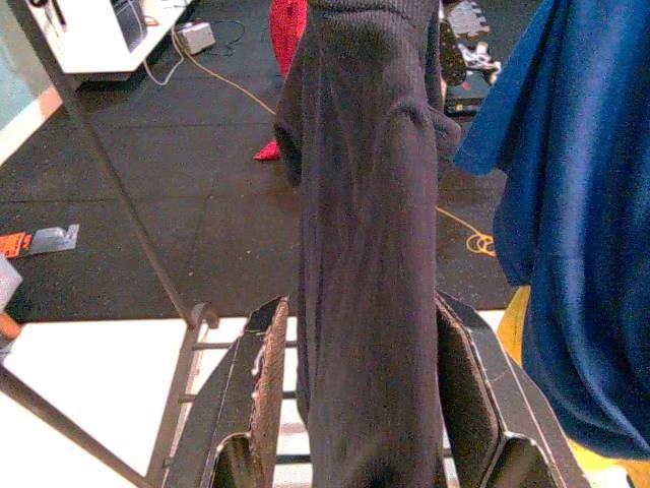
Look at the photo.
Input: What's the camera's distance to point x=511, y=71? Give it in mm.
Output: About 357 mm
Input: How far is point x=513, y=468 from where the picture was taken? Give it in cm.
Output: About 6.7 cm
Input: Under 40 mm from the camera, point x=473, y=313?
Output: No
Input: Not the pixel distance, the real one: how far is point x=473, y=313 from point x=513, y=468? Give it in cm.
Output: About 2.7 cm
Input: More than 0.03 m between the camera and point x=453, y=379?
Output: Yes
